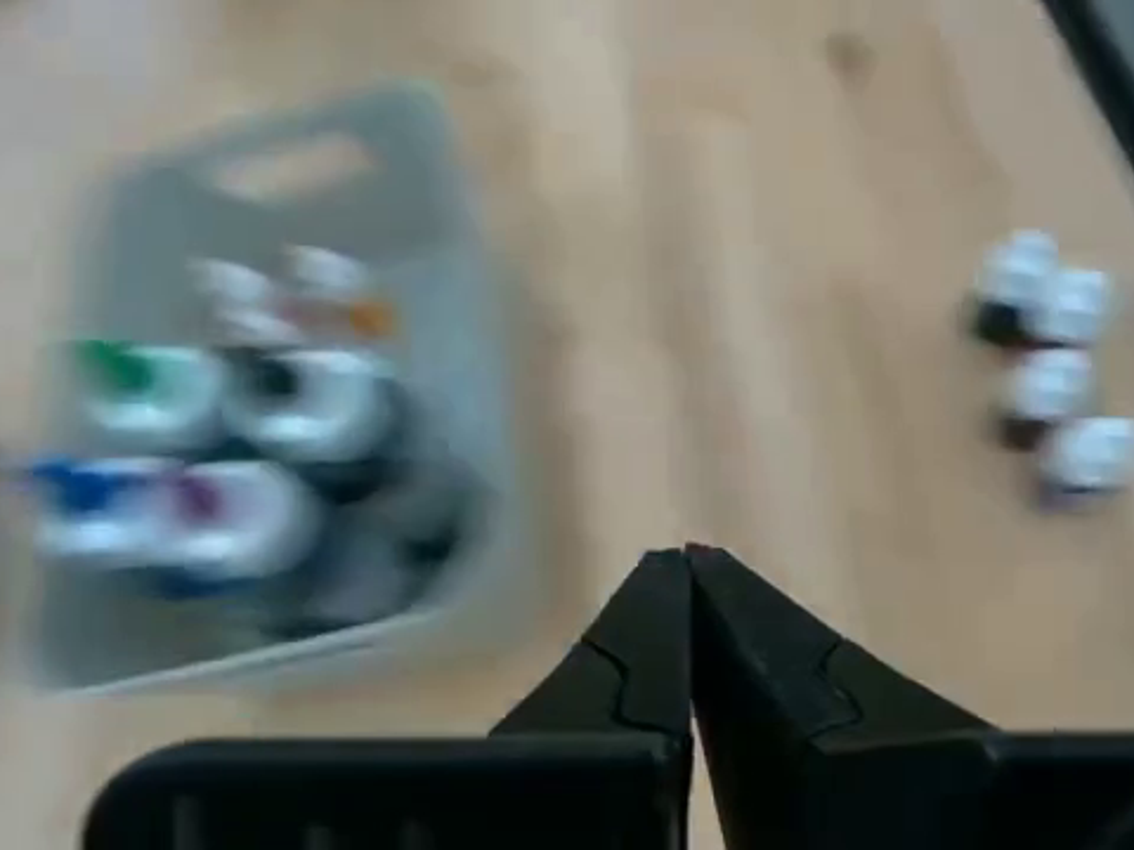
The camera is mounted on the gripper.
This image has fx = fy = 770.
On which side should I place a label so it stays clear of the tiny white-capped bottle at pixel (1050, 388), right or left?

Left

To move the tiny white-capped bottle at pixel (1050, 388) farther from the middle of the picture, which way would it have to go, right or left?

Right

